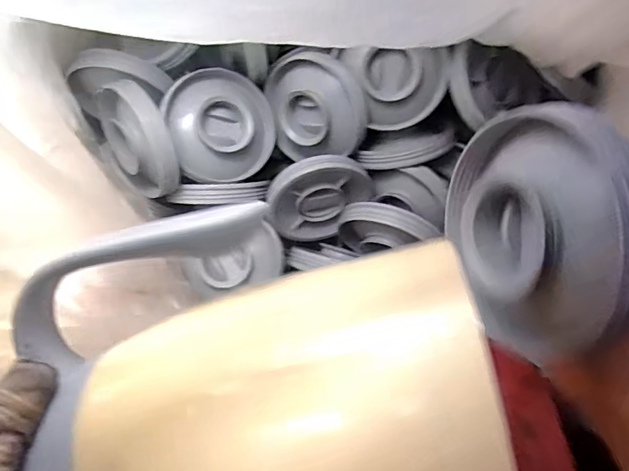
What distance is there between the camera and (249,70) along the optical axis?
0.579 m

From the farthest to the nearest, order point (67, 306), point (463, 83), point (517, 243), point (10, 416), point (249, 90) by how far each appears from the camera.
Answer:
point (249, 90) > point (463, 83) > point (67, 306) > point (517, 243) > point (10, 416)

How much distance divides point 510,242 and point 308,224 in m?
0.367

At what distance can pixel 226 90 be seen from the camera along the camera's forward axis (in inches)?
23.24

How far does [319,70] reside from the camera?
0.561 meters

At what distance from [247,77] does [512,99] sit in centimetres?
32.1

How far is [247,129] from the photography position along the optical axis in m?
0.579

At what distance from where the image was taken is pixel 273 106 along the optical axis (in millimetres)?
602

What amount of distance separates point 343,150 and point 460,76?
0.512ft

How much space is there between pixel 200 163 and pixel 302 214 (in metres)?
0.142

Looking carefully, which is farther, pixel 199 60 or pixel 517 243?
pixel 199 60

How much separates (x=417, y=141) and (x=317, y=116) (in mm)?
127

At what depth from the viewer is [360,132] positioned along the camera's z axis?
57.7 centimetres

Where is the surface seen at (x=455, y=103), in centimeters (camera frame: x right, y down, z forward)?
(16.2, -15.3, 55.4)

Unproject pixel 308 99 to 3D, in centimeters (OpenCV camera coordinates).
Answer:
(-0.7, -16.7, 58.5)

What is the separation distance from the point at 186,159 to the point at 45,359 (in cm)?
37.8

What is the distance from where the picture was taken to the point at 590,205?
23.5cm

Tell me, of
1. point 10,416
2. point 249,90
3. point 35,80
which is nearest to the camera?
point 10,416

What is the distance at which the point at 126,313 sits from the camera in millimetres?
432

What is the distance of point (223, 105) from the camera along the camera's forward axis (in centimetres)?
57.6

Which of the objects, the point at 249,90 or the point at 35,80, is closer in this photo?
the point at 35,80

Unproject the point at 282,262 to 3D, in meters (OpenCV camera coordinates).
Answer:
(-0.040, 0.034, 0.608)
